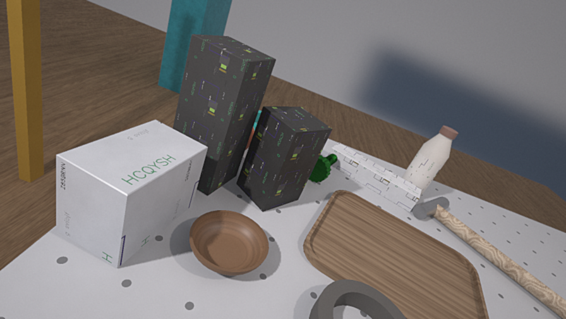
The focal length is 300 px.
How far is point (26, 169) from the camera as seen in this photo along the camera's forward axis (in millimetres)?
1452

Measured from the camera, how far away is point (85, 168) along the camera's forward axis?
24.9 cm

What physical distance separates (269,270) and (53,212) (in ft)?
4.879

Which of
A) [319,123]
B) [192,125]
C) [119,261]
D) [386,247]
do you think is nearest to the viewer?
[119,261]

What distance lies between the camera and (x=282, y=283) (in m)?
0.334

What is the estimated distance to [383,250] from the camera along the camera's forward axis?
17.43 inches

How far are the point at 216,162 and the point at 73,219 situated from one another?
0.529 feet

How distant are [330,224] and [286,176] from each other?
0.350 feet

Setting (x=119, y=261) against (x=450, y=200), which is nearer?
(x=119, y=261)

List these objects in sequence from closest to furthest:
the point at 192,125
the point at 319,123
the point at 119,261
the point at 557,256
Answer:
the point at 119,261 → the point at 192,125 → the point at 319,123 → the point at 557,256

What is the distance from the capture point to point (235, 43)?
1.241 feet

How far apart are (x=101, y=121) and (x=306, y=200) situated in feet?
7.036

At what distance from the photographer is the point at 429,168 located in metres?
0.588

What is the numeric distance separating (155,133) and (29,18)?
4.193ft

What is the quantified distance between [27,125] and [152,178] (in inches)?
58.38

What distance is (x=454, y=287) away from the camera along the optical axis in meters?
0.430

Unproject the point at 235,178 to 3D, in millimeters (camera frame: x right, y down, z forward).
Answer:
(-73, 30, 469)

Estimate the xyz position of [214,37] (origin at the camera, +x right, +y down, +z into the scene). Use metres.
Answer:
(-0.083, -0.148, 0.368)

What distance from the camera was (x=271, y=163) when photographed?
1.311 ft

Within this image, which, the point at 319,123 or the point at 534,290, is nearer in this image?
the point at 319,123

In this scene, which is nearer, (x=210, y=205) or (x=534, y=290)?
(x=210, y=205)

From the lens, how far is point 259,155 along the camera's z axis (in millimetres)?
414

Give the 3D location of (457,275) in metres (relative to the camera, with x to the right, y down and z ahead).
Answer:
(0.261, 0.174, 0.456)
